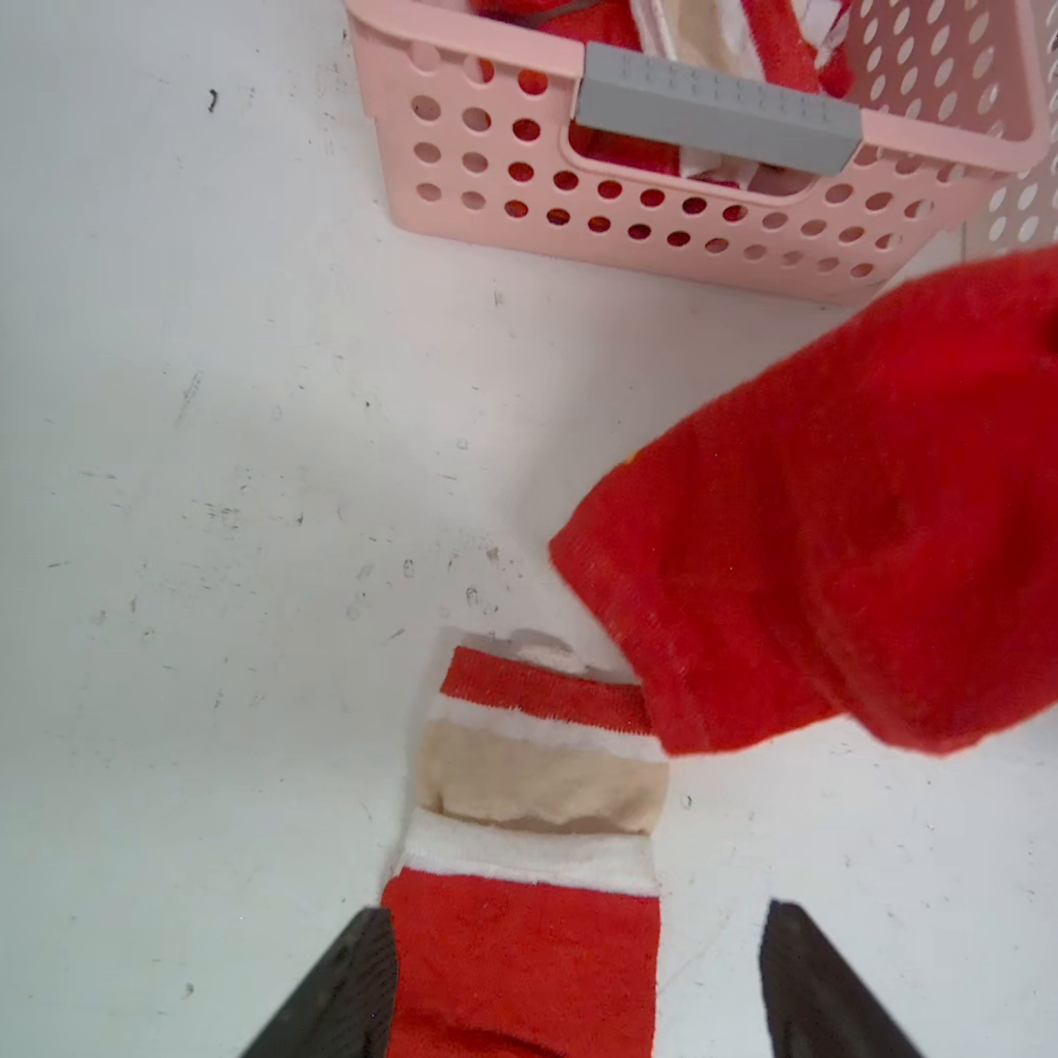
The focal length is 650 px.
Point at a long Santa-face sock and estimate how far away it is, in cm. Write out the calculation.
Location: (520, 900)
Endpoints: (383, 902), (659, 914)
Size in the image = √((659 − 383)² + (914 − 902)²) = 276 px
Real size ≈ 7.9 cm
Distance from the camera = focal length × real size / size in the image = 650 × 7.9 / 276 = 18.6 cm
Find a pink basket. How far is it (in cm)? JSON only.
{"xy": [488, 175], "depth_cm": 21.1}
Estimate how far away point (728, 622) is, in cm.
15.5
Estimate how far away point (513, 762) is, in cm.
19.4
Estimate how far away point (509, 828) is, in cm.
19.2
